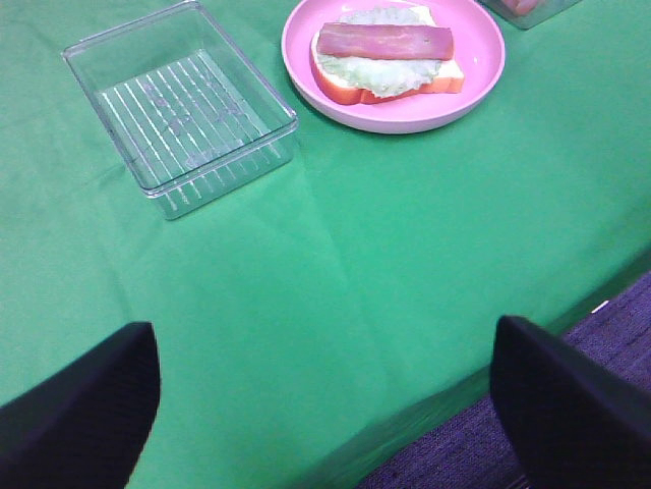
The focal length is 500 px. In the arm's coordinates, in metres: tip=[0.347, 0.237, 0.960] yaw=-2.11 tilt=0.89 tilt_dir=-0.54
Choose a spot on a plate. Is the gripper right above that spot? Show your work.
Plate: pixel (480, 53)
Spot straight below the gripper: (315, 455)
Offset right in the image ≈ 0.159 m
Offset up in the image ≈ 0.357 m
Image right, in the arm's axes = (cos(yaw), sin(yaw)) = (cos(-2.11), sin(-2.11)) = (-0.513, -0.858)
Image up, in the arm's axes = (-sin(yaw), cos(yaw)) = (0.858, -0.513)
Move = offset right * image right + offset up * image up = 0.159 * (-0.513, -0.858) + 0.357 * (0.858, -0.513) = (0.225, -0.320) m
New position = tip + move = (0.347, 0.237) + (0.225, -0.320) = (0.572, -0.083) m
Distance to move = sqrt(0.225^2 + (-0.320)^2) = 0.391 m
Lined up (within 0.02 m)? 0.391 >= 0.02, so no
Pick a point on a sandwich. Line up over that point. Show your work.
Sandwich: pixel (378, 55)
Spot straight below the gripper: (315, 455)
Offset right in the image ≈ 0.056 m
Offset up in the image ≈ 0.337 m
Image right, in the arm's axes = (cos(yaw), sin(yaw)) = (cos(-2.11), sin(-2.11)) = (-0.513, -0.858)
Image up, in the arm's axes = (-sin(yaw), cos(yaw)) = (0.858, -0.513)
Move = offset right * image right + offset up * image up = 0.056 * (-0.513, -0.858) + 0.337 * (0.858, -0.513) = (0.260, -0.221) m
New position = tip + move = (0.347, 0.237) + (0.260, -0.221) = (0.607, 0.016) m
Distance to move = sqrt(0.260^2 + (-0.221)^2) = 0.341 m
Lined up before moving (within 0.02 m)? 0.341 >= 0.02, so no
